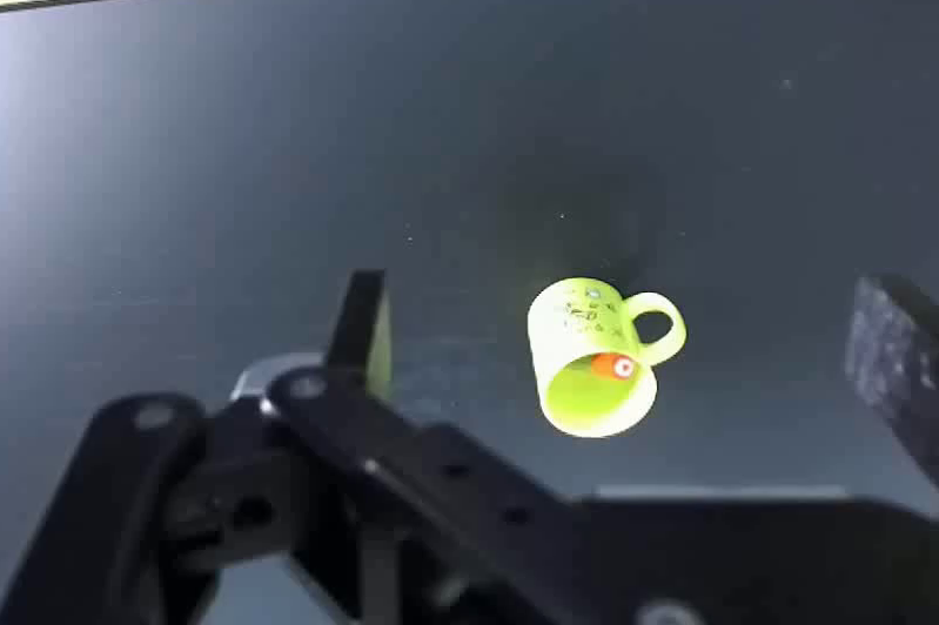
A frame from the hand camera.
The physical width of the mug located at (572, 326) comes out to 10 centimetres.
